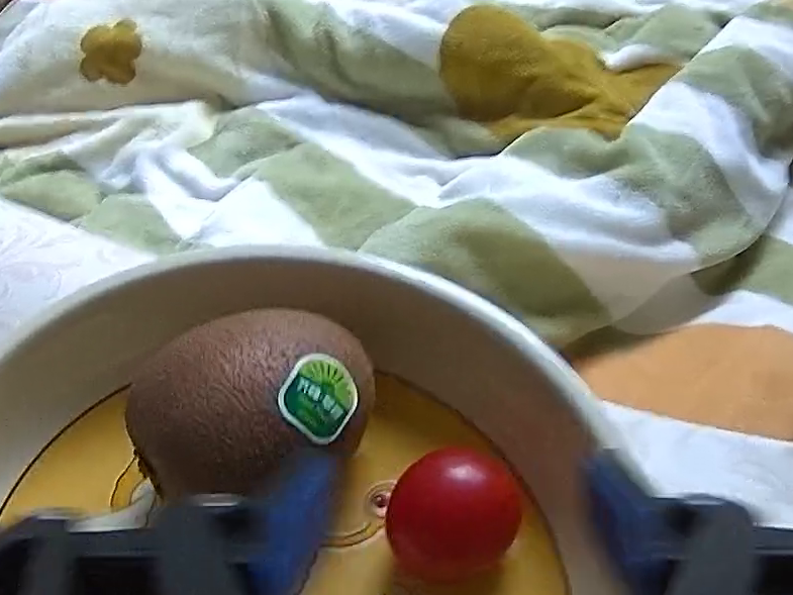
After swapping the kiwi with the small red tomato near x=455, y=502, is the small red tomato near x=455, y=502 on the right or left side of the kiwi, as seen by the camera?
Left.

Which word wrongly describes where the kiwi is relative to the small red tomato near x=455, y=502, right or left?
Right.

